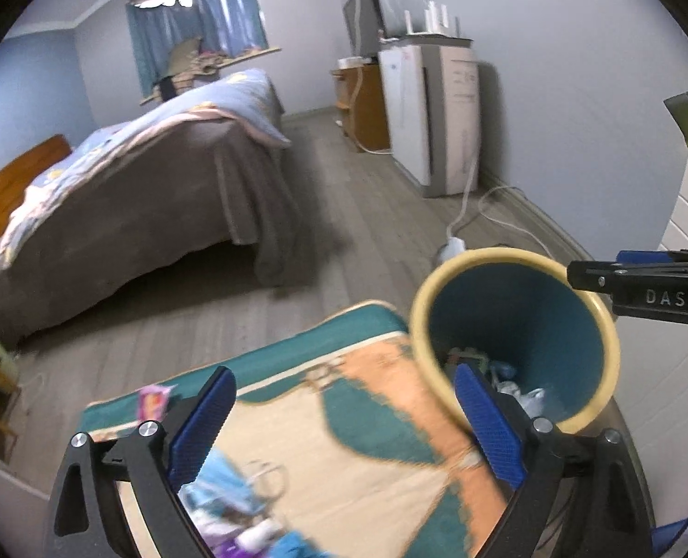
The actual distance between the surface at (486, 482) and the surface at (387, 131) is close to 154.8 centimetres.
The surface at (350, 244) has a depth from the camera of 84.6 centimetres.
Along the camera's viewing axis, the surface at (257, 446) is 24.0 centimetres out.
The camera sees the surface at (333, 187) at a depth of 116.5 centimetres.
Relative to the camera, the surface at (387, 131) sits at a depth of 137.7 centimetres.
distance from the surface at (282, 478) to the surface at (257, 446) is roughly 4.3 centimetres
